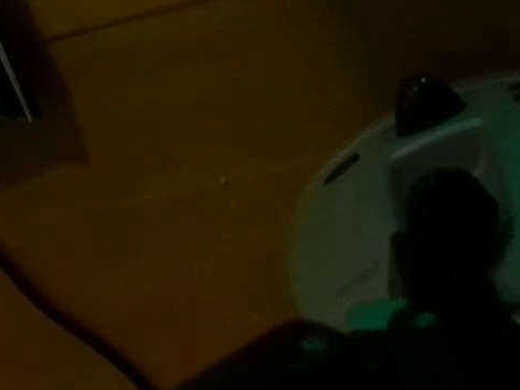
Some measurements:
narrower than 30 millimeters, the dark knob at (430, 103)?
=> Yes.
